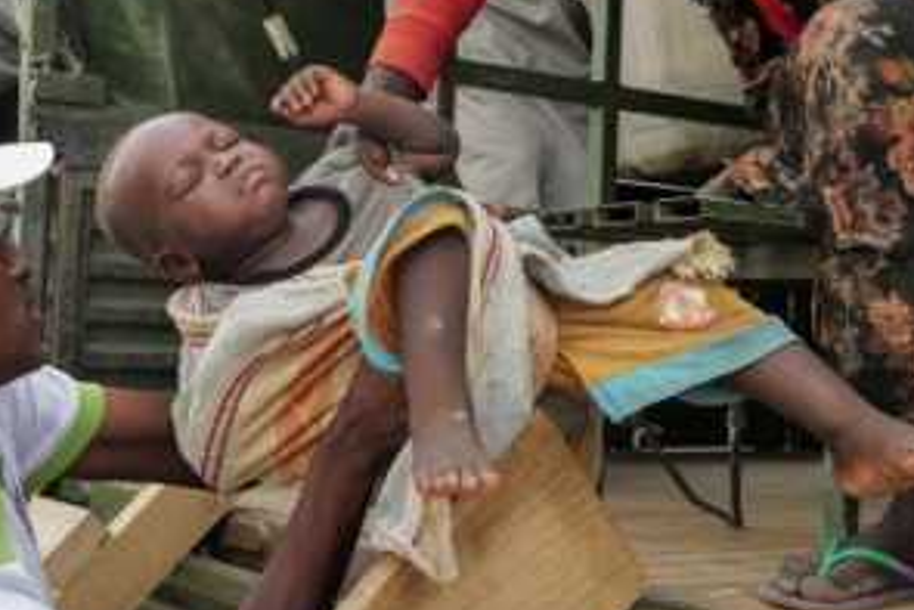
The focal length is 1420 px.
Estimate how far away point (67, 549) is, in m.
2.430
